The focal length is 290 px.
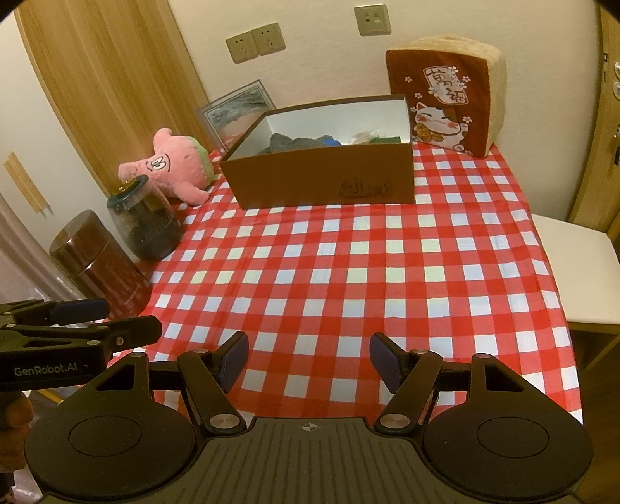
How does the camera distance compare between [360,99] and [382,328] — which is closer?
[382,328]

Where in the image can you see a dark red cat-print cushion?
(442, 101)

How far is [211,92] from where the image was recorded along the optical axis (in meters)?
0.791

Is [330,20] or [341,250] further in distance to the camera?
[330,20]

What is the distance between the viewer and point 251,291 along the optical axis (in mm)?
432

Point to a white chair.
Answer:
(573, 267)

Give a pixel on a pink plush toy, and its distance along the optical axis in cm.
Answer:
(174, 168), 57.8 cm

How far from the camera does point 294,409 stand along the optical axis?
29.5cm

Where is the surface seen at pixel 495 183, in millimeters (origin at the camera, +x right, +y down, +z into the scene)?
(349, -159, 446)

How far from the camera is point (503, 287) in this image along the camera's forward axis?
1.046 feet

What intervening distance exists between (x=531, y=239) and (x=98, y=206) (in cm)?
82.9

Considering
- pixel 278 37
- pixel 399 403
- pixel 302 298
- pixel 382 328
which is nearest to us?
pixel 399 403

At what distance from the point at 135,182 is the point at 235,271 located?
0.900 ft

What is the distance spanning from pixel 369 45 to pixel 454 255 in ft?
2.044

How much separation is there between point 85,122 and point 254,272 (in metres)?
0.495

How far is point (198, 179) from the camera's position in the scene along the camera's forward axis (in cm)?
62.5

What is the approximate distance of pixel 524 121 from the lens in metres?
0.617

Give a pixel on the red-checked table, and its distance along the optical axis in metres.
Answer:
(348, 264), 0.421 metres

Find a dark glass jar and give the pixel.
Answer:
[145,221]

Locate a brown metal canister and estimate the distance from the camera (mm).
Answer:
(97,255), 367 mm

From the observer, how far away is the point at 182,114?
708mm

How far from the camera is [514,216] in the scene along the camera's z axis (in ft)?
1.258

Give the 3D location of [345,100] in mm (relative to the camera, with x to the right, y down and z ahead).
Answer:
(83, -374, 567)
